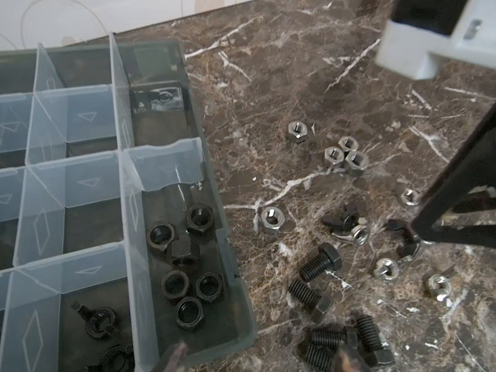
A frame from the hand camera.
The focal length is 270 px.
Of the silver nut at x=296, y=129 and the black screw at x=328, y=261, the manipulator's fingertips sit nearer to the black screw.
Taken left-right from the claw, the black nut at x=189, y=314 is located 5.3cm to the left.
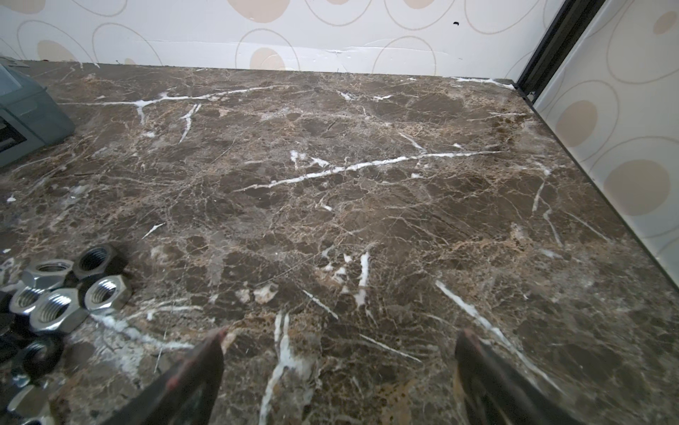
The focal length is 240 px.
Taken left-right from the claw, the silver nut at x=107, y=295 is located 15.7cm to the left.
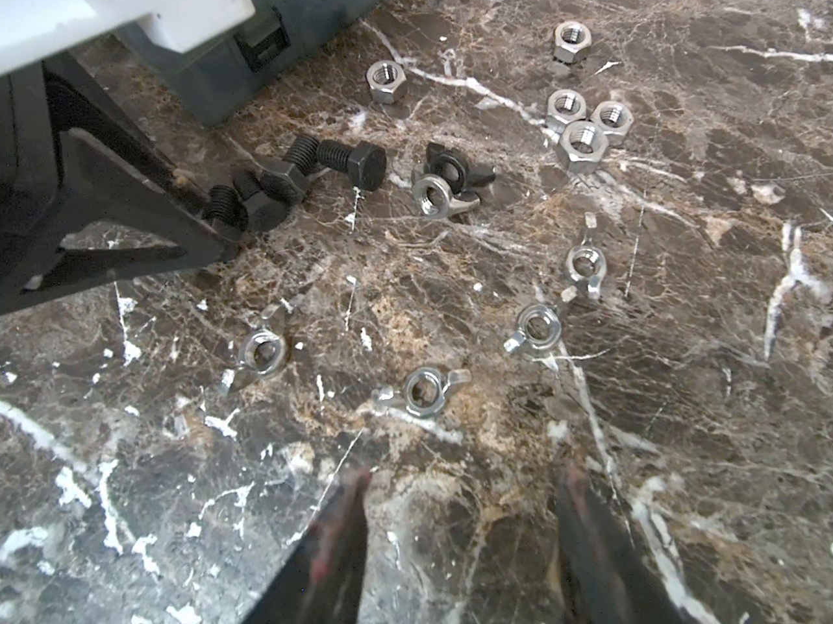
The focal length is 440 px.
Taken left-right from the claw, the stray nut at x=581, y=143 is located 6.5cm to the right.
